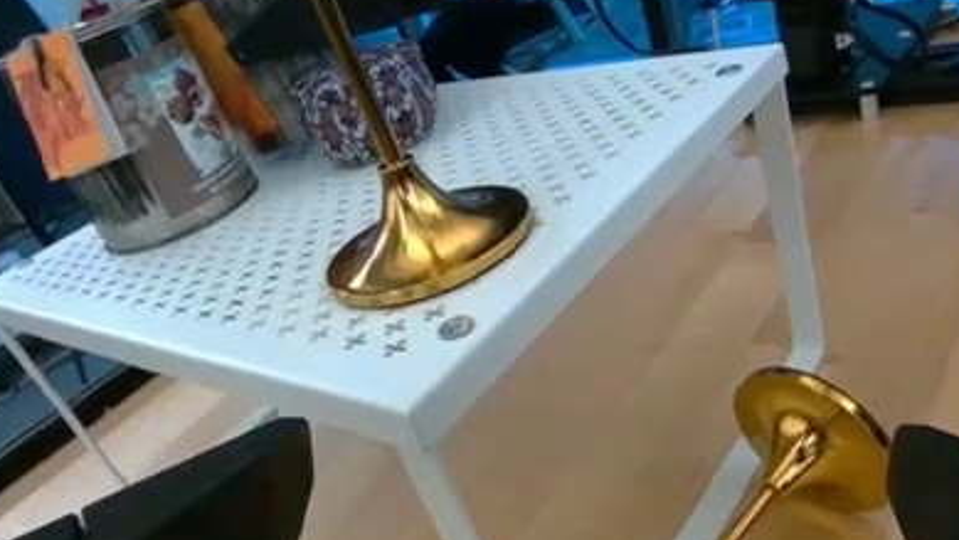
[request] The candle stick holder at 442,235 sideways from the fingers: how far, in mm?
[reply] Left 34 millimeters.
[request] How much does the wrist need to advance for the fingertips to be even with the candle stick holder at 442,235, in mm?
[reply] 133 millimeters.
